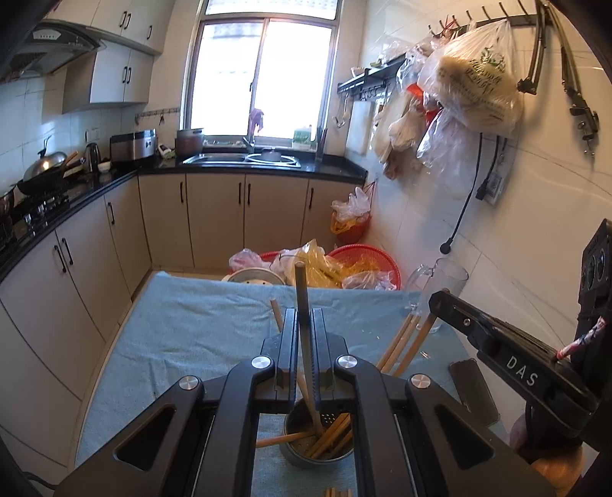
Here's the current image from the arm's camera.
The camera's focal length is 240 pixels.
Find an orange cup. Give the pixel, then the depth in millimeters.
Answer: No orange cup in view
